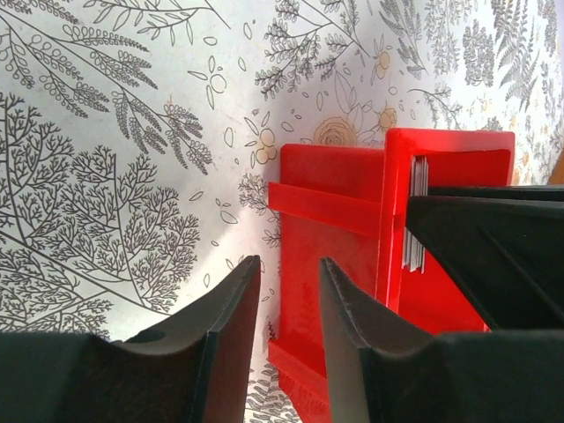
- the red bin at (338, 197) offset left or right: right 0.8 inches
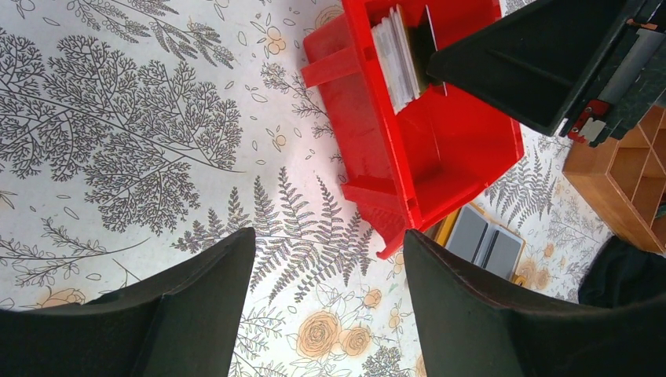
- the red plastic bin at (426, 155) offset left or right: right 3.3 inches
